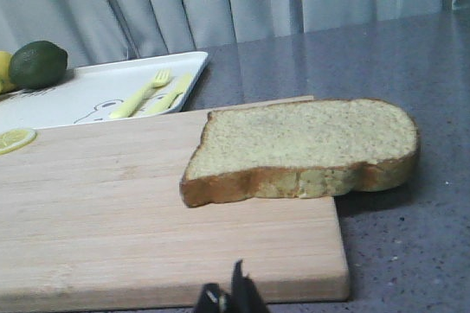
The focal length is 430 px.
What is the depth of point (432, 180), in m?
0.273
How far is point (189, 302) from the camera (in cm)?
20.8
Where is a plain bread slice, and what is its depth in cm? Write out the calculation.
Pixel: (302, 146)
Edge pixels: (191, 156), (418, 139)
Size in pixels = sqrt((418 - 191)**2 + (156 - 139)**2) = 228 px
Actual size ~ 14.0 cm
Distance from the camera = focal length * actual size / size in pixels = 430 * 14.0 / 228 = 26.4 cm
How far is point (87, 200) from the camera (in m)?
0.292
